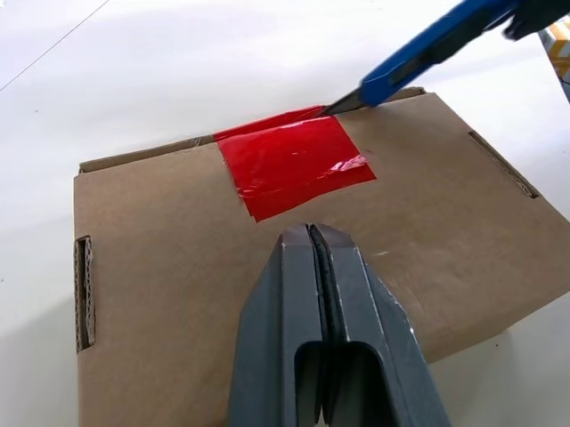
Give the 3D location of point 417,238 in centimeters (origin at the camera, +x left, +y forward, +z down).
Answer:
(-4.3, 11.0, 0.8)

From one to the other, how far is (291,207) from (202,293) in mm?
40

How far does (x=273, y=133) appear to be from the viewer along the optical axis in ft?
0.456

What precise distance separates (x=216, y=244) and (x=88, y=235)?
0.136 feet

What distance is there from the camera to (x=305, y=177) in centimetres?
12.5

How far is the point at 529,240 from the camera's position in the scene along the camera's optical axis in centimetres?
11.0

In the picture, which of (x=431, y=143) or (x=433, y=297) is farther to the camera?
(x=431, y=143)

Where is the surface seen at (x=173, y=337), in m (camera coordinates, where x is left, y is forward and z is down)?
(0.028, 0.090, 0.033)

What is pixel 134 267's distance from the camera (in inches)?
4.07

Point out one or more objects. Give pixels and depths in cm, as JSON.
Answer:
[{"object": "red tape", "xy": [294, 164], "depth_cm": 12.9}]

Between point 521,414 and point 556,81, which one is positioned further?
point 556,81

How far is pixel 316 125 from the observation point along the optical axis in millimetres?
142

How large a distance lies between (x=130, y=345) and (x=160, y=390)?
0.57 inches

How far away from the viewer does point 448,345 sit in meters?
0.098

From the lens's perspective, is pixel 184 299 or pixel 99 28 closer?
pixel 184 299

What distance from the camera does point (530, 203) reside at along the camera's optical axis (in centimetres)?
11.9

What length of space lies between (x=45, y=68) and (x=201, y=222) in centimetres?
24.5

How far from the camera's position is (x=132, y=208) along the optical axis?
117mm
